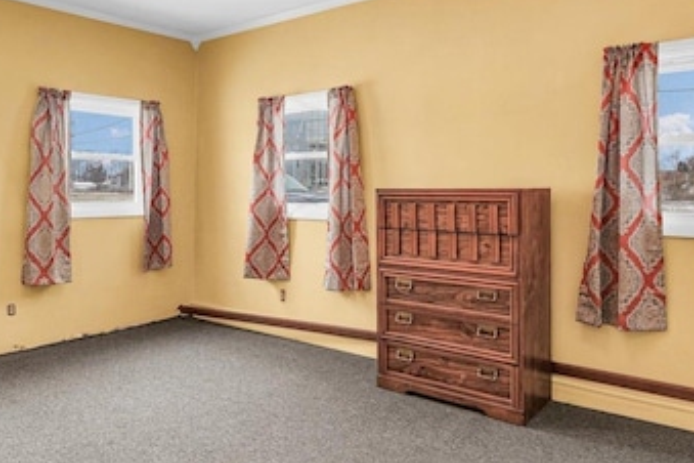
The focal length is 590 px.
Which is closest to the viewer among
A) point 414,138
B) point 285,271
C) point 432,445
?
point 432,445

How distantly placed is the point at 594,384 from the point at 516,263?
892 millimetres

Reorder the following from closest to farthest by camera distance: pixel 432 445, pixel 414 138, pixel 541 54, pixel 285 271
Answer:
1. pixel 432 445
2. pixel 541 54
3. pixel 414 138
4. pixel 285 271

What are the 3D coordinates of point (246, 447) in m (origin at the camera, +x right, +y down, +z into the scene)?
(-0.48, 1.04, 2.98)

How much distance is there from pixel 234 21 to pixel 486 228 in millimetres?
3149

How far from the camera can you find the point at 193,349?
471 centimetres

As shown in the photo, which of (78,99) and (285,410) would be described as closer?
(285,410)

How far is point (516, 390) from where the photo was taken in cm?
322

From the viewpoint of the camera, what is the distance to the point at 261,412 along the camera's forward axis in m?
3.42

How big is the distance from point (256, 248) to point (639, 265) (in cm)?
299

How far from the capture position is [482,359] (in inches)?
132

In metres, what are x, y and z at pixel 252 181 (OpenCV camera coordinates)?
(-0.81, -0.45, 5.07)

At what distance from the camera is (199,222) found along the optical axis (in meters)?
5.74

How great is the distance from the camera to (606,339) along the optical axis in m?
3.38

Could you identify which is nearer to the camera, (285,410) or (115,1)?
(285,410)

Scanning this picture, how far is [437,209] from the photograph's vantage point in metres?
3.51

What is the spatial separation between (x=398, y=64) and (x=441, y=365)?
6.97 feet

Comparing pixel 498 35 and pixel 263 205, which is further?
pixel 263 205

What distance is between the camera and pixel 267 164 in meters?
4.95

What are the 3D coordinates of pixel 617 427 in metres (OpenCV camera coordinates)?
(1.44, 1.03, 3.18)

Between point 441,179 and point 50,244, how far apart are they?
3.03 m

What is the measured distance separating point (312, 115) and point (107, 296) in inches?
92.3

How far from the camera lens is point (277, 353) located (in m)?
4.62
